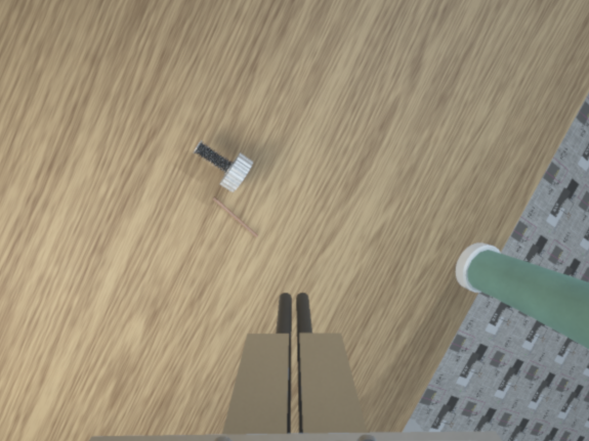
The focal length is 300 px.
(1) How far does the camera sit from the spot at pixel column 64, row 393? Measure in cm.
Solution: Looks like 39.6 cm.
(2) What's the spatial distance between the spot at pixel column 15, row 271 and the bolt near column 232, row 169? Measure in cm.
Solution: Around 28.7 cm.
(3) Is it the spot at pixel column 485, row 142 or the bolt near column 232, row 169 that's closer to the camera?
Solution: The bolt near column 232, row 169 is closer to the camera.
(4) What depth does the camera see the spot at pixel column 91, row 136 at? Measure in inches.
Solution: 13.9 in.
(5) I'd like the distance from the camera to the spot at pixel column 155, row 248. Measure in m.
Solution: 0.394 m or so.
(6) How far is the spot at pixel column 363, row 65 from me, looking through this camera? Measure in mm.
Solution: I'd estimate 424 mm.
